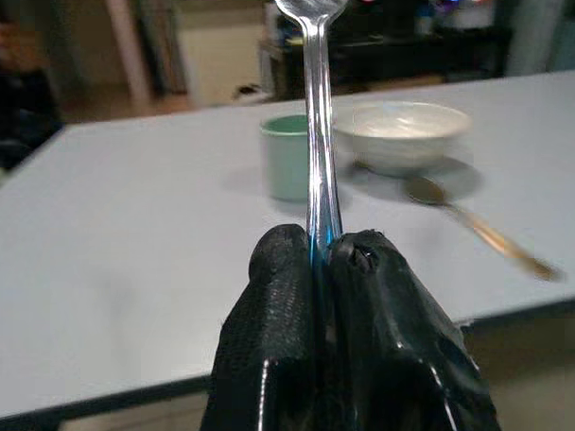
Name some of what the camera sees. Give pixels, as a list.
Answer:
- fork (318, 110)

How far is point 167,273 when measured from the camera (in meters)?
0.322

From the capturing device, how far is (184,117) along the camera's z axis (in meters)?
0.811

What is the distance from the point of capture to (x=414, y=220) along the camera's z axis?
364 mm

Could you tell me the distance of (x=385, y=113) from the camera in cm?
51.3

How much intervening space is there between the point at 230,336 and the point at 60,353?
9.88 inches

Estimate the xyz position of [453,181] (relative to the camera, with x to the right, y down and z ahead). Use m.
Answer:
(0.186, -0.038, 0.429)

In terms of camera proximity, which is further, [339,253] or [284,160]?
[284,160]

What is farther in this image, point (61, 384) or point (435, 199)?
point (435, 199)

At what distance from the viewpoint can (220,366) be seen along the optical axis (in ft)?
0.198

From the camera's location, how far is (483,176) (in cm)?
43.5

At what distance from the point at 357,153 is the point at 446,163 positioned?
0.422 feet

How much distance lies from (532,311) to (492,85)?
0.790 meters

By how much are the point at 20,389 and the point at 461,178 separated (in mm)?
435

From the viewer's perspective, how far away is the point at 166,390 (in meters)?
0.226

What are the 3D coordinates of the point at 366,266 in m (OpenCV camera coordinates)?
(0.015, 0.010, 0.072)

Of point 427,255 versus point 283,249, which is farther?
point 427,255

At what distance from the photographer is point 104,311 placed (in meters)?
0.288
